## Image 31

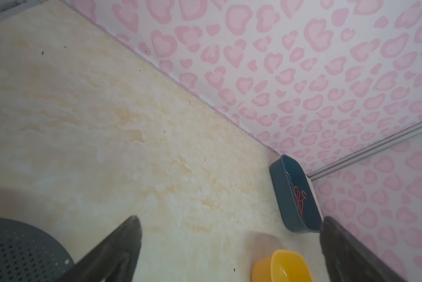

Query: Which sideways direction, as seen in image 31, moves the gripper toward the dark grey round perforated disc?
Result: left
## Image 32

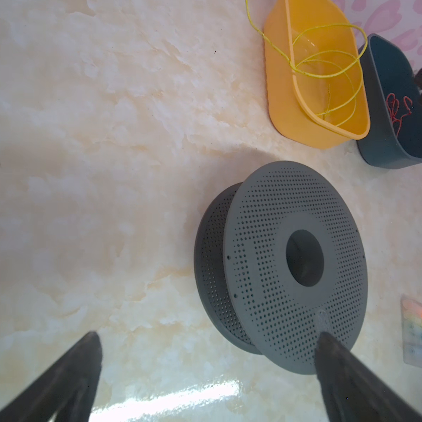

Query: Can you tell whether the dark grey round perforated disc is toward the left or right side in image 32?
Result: right
